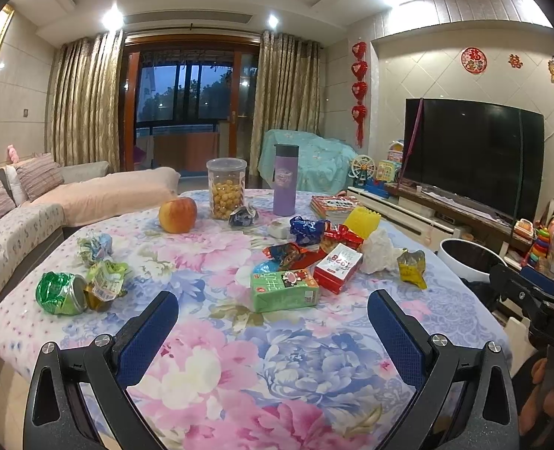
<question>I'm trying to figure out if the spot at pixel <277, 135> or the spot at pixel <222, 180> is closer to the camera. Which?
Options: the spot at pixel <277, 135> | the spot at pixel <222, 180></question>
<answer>the spot at pixel <222, 180></answer>
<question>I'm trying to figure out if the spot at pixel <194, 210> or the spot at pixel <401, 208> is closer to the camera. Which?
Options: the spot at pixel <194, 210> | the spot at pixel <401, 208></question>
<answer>the spot at pixel <194, 210></answer>
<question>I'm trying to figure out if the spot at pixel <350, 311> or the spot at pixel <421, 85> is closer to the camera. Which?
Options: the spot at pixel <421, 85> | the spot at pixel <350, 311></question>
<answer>the spot at pixel <350, 311></answer>
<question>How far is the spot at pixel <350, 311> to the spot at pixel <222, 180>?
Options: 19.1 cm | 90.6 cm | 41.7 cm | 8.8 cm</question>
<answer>41.7 cm</answer>
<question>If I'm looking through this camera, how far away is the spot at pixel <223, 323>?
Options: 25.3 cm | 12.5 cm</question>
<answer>25.3 cm</answer>
